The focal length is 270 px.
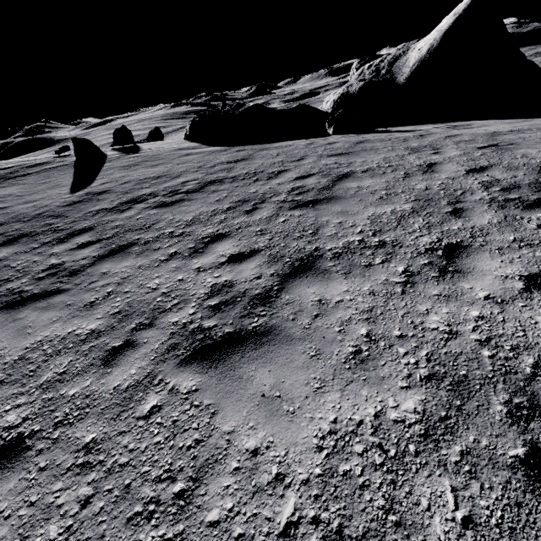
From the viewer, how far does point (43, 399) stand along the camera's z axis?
3029 millimetres

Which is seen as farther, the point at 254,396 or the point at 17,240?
the point at 17,240

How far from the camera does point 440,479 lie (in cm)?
190

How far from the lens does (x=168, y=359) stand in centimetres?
319

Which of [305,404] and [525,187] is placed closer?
[305,404]

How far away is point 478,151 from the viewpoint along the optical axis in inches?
291

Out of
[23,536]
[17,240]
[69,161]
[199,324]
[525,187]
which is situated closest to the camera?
[23,536]

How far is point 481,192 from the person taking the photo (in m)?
5.31

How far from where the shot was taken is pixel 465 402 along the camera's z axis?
2.27 m

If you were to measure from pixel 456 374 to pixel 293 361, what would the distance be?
4.97 feet

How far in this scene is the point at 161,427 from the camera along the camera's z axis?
100 inches

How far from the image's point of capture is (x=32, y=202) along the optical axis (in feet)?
33.5

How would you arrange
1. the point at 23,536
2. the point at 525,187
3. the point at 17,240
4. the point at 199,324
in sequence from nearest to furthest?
1. the point at 23,536
2. the point at 199,324
3. the point at 525,187
4. the point at 17,240

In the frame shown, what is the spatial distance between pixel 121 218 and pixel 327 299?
21.2ft

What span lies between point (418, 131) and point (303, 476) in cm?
1328

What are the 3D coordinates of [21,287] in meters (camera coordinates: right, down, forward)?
(-4.78, 0.33, 5.20)

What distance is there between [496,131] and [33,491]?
43.9ft

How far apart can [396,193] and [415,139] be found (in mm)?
5315

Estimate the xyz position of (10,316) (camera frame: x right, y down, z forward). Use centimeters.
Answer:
(-429, 76, 447)

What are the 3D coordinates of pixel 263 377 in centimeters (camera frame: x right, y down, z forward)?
(-7, 110, 279)

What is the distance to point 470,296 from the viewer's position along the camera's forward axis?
3.20m

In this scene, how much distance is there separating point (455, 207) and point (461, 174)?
180 cm

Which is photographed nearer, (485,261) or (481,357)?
(481,357)
